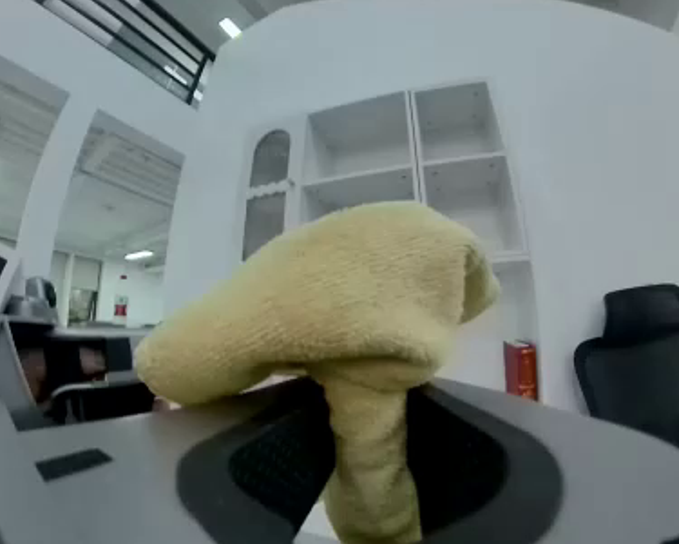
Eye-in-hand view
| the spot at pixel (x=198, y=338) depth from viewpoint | 0.076 metres |
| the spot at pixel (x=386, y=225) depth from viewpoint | 0.075 metres |
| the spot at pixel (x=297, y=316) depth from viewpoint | 0.068 metres |
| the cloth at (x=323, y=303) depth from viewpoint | 0.068 metres |
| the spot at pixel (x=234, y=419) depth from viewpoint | 0.073 metres |
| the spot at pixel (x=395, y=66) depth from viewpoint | 1.138 metres |
